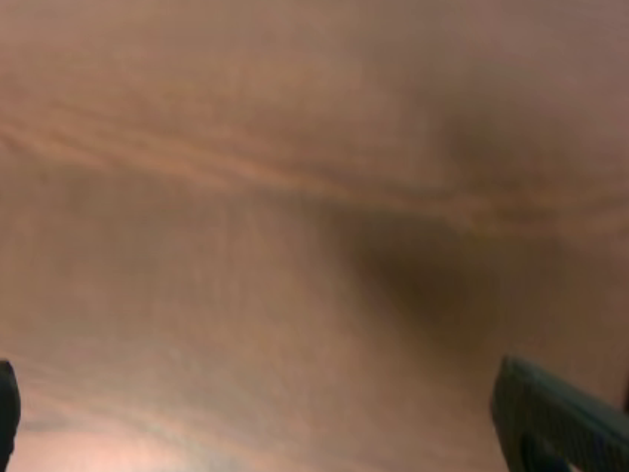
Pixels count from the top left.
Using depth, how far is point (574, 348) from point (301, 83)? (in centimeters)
26.0 cm.
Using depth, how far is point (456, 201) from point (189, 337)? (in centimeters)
20.6 cm.
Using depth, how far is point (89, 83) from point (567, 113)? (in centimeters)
37.1 cm.
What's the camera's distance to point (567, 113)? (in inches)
14.9 in.
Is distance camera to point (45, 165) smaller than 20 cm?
No.
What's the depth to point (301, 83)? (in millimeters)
378 mm.
